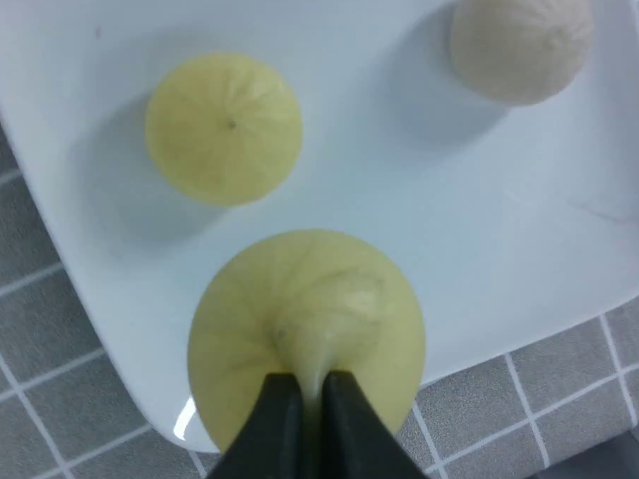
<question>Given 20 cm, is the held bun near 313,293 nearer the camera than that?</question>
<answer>yes</answer>
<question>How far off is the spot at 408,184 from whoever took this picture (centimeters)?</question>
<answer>Looks like 26.4 cm.</answer>
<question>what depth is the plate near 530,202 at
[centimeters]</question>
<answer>Maybe 27.7 cm.</answer>
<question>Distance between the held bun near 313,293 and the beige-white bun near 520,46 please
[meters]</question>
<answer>0.150 m</answer>
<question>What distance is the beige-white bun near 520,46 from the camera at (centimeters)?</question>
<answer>22.6 cm or so.</answer>
